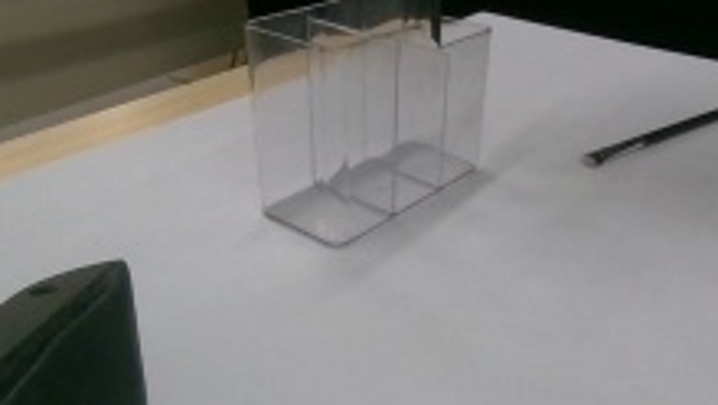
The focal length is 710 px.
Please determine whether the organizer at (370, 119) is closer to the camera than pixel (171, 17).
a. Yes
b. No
a.
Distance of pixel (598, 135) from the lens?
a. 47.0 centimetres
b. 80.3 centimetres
a.
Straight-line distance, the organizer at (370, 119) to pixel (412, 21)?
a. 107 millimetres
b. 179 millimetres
a.
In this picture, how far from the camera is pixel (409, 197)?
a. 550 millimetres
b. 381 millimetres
b.
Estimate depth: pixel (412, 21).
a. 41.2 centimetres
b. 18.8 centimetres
a.
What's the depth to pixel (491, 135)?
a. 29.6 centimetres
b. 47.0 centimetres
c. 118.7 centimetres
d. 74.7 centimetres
b.
